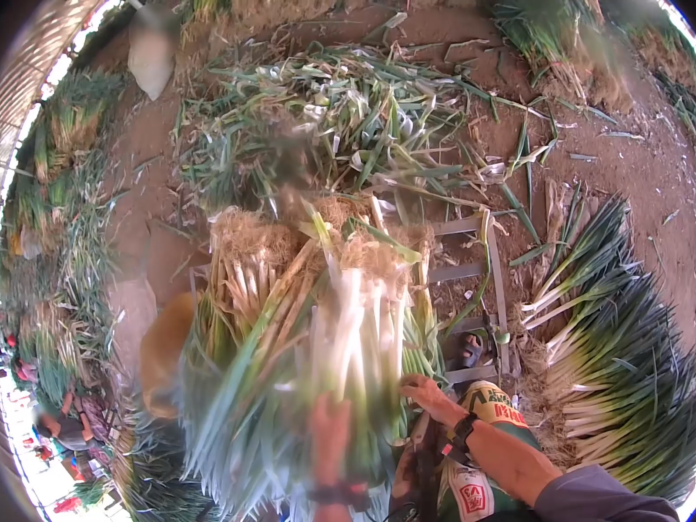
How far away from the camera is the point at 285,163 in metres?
1.085

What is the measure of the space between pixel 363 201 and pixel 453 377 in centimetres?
62.6

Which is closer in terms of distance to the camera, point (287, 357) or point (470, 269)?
point (287, 357)

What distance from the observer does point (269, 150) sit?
108.0 centimetres

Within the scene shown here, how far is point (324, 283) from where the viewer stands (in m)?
0.584

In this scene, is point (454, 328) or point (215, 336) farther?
point (454, 328)

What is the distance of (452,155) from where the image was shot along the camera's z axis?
1.070 m

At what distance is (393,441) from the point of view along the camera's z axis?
0.502 meters

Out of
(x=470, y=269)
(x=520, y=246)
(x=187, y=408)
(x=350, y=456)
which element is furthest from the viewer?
(x=520, y=246)

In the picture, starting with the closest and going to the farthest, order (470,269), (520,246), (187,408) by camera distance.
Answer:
(187,408) < (470,269) < (520,246)

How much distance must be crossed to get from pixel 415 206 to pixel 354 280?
68.1cm

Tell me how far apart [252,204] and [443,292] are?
936 mm

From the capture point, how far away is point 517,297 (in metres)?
0.977

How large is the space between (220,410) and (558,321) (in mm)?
1340

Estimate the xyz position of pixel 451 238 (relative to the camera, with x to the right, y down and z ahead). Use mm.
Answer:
(425, -93, 1044)

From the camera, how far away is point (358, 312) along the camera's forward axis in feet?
1.685

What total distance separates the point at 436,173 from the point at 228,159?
939 mm

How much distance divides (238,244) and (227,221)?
4.75 inches

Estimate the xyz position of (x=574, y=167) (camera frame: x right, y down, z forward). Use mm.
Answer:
(1128, -492, 930)

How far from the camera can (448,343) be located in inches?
40.41

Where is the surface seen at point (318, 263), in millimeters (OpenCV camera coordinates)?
(-66, 6, 594)

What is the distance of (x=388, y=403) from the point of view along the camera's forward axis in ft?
1.783

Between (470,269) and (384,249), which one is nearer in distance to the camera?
(384,249)
